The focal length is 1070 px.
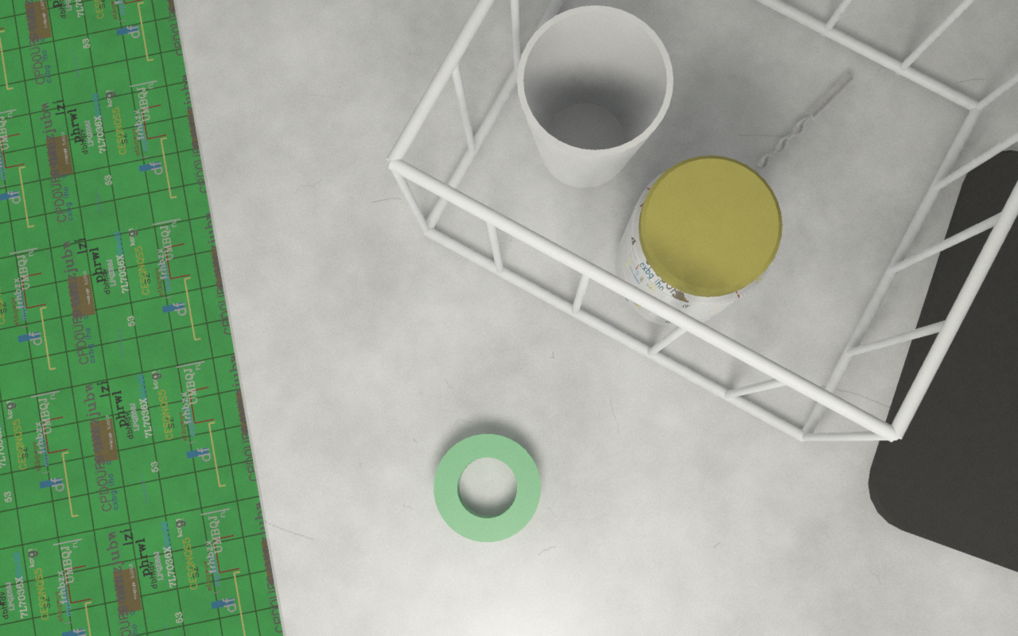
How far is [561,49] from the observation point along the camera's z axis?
53.4cm

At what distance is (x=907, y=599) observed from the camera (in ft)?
1.88

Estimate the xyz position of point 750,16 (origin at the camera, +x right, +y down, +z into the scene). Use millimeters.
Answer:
(139, -173, 613)

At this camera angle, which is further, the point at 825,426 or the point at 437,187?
the point at 825,426

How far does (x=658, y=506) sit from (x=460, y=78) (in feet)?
0.84

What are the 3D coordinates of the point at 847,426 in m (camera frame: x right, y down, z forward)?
(0.185, 0.060, 0.585)

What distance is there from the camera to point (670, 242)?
474mm

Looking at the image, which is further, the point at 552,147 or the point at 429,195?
the point at 429,195

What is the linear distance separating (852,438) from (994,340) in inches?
5.75

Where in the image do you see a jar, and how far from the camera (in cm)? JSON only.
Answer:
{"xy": [701, 237], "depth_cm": 47.4}

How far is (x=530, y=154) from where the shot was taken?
1.990 feet

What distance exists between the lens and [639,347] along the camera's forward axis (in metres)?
0.58

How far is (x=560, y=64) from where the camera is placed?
0.55 m

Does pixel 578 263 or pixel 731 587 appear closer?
pixel 578 263

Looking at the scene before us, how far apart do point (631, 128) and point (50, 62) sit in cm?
128.3

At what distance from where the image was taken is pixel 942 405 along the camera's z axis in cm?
57.5

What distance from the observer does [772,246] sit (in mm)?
473

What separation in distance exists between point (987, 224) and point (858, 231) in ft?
0.44
